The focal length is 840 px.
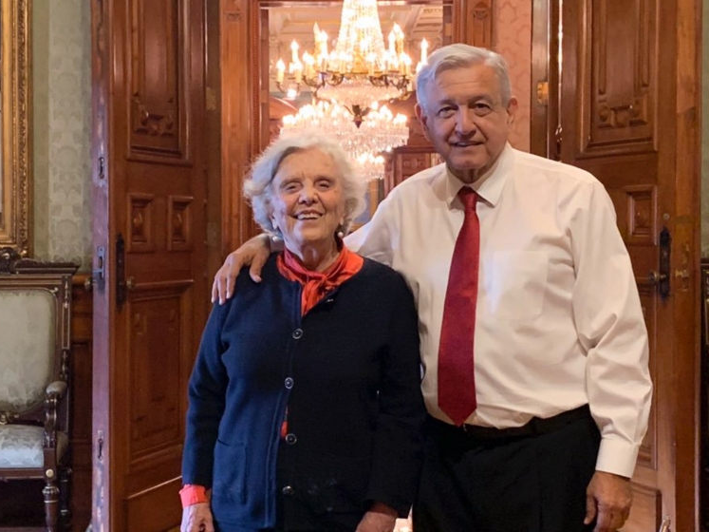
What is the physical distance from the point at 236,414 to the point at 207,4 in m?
2.36

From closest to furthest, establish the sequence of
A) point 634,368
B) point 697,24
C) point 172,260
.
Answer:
point 634,368 → point 697,24 → point 172,260

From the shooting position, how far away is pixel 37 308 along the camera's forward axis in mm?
3651

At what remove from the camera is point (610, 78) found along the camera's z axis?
322 cm

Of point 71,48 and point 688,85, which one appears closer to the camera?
point 688,85

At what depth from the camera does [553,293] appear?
5.69 ft

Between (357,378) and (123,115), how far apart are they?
1806 mm

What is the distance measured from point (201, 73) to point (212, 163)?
1.25ft

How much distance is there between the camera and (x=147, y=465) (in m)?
3.29

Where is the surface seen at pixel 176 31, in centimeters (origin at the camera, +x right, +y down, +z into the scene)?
(-73, -96, 341)

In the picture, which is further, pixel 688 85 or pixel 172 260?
pixel 172 260

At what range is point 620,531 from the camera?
3304 millimetres

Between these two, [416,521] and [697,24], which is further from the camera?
[697,24]

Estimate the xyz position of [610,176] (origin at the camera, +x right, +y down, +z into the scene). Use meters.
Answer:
(0.97, -0.34, 3.19)

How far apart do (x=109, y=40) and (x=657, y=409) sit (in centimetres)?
239

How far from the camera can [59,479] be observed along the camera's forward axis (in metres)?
3.44

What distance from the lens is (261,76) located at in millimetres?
5224

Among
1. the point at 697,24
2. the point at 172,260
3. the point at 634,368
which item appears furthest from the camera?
the point at 172,260

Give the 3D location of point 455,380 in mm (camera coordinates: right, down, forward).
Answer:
(206, 235, 1718)

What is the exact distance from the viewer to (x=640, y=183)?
10.0 ft

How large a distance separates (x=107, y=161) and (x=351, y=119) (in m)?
3.69

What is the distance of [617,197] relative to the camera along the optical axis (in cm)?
316

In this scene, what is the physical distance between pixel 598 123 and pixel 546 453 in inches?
75.4
